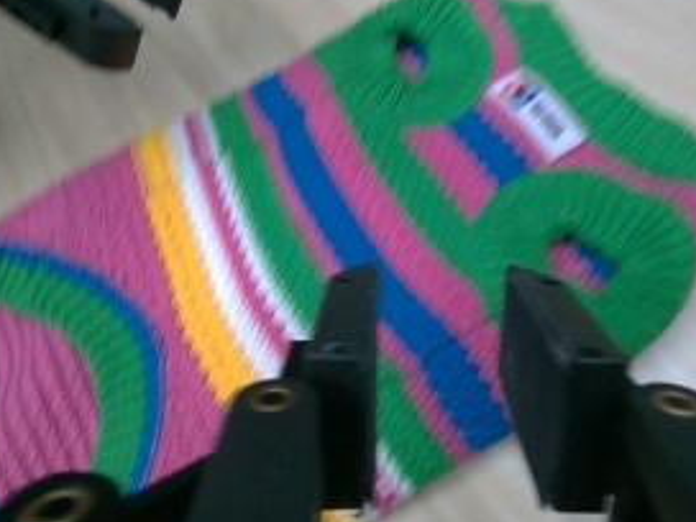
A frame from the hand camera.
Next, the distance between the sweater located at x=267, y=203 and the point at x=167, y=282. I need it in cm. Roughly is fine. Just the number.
4
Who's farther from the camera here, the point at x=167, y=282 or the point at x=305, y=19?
point at x=305, y=19
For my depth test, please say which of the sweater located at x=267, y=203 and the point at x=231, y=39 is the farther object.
point at x=231, y=39
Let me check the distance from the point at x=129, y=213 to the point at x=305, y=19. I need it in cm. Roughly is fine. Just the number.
11
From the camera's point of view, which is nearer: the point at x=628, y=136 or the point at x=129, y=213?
point at x=628, y=136
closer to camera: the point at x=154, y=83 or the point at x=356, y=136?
point at x=356, y=136
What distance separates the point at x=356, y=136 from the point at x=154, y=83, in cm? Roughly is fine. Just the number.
10
